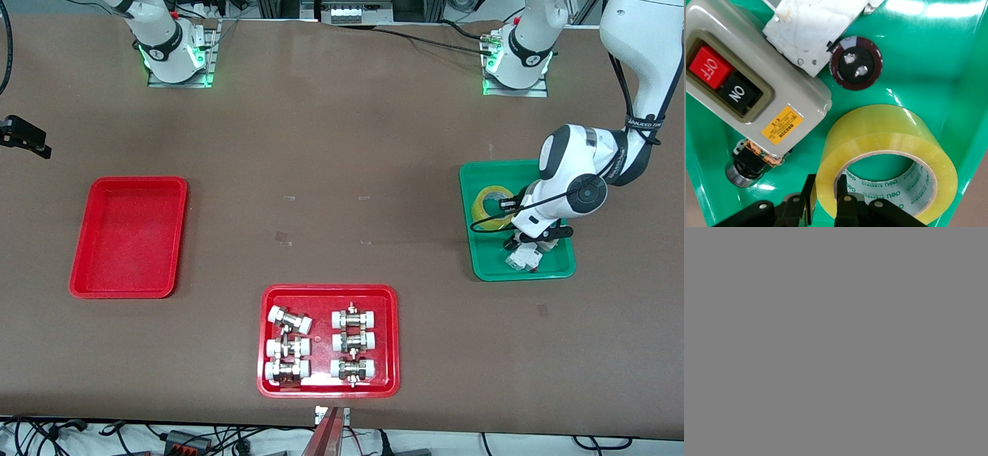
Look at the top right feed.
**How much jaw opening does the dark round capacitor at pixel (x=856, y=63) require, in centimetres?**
2.8 cm

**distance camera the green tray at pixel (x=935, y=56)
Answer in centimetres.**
14.2 cm

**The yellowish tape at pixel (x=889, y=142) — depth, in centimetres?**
12.0 cm

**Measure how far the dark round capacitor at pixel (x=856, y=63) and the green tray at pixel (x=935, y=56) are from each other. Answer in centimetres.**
7.9 cm

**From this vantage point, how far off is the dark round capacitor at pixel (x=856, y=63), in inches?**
4.0 in

